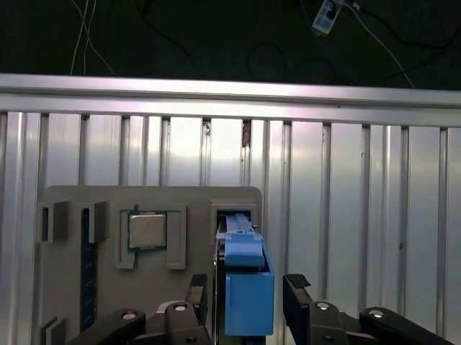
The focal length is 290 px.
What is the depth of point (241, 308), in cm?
12.0
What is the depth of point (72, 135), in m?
0.281
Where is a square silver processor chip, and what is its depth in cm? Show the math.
Location: (146, 226)
Endpoints: (147, 213), (147, 249)
Size in pixels = 249 - 213 = 36 px
Actual size: about 3.3 cm
Depth = focal length * actual size / size in pixels = 290 * 3.3 / 36 = 26.6 cm
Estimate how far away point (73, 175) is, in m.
0.279
